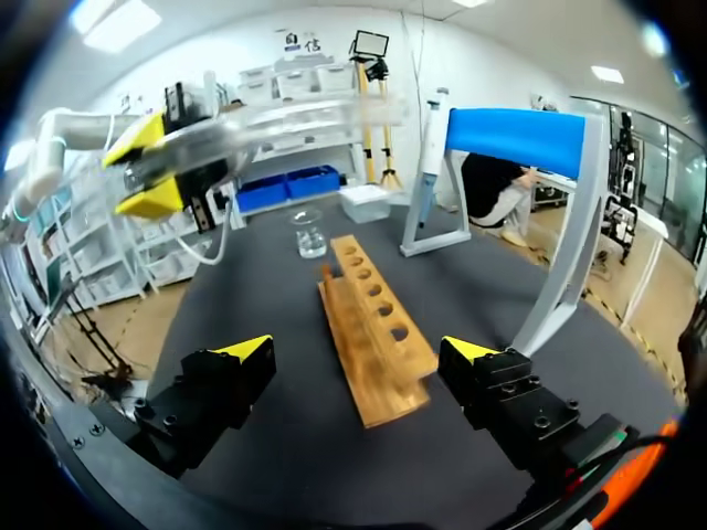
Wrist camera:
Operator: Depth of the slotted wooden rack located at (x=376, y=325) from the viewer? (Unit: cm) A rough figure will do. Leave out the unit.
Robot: 19
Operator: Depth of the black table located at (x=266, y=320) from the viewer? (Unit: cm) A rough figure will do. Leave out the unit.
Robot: 33
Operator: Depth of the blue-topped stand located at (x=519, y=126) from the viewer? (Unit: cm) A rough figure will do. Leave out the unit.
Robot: 18
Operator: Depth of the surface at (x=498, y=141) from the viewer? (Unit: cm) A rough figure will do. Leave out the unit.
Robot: 22
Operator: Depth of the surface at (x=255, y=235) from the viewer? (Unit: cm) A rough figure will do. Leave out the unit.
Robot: 63
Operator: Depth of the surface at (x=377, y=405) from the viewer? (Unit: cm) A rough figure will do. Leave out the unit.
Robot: 19
